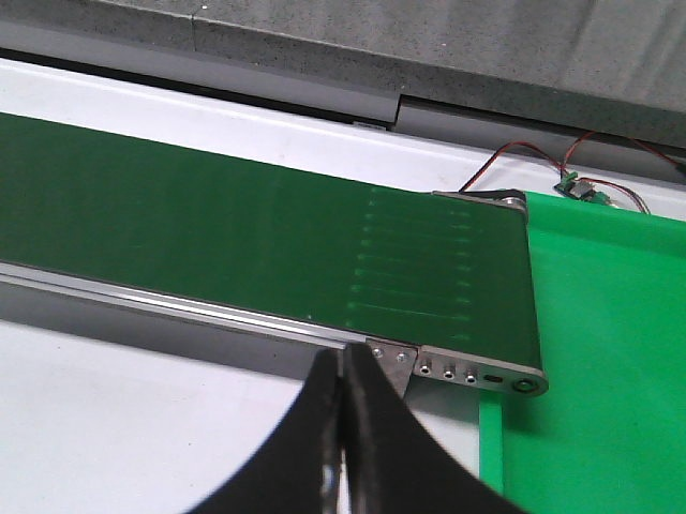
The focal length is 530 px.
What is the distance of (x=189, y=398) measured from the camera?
14.14 inches

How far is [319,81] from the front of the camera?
0.586 m

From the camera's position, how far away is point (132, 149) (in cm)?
42.4

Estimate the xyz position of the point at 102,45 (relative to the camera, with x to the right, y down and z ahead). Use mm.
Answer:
(-261, -219, 585)

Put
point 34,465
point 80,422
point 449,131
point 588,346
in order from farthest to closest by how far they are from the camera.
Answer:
point 449,131, point 588,346, point 80,422, point 34,465

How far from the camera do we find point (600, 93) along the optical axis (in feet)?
1.715

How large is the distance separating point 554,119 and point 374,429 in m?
0.536

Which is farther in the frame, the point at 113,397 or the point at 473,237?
the point at 473,237

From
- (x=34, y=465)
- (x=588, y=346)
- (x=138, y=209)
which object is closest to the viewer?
(x=34, y=465)

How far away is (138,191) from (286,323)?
0.158 m

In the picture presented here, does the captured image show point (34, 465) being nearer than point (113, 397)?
Yes

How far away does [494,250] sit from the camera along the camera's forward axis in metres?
0.389

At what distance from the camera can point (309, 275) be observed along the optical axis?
0.355m

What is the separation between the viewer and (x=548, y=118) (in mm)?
545

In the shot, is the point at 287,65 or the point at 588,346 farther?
the point at 287,65

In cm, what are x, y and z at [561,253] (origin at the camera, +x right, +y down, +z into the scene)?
(20.5, 0.8, 49.1)

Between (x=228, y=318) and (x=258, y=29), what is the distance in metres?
0.336

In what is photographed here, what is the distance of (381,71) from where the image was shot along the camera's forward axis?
543mm

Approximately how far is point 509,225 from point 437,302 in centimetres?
10.3

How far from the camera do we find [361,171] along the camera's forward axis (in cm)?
55.0

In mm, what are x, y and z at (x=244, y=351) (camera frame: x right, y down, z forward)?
(-69, 78, 384)

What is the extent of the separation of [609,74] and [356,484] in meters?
0.586

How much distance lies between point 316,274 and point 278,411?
97mm
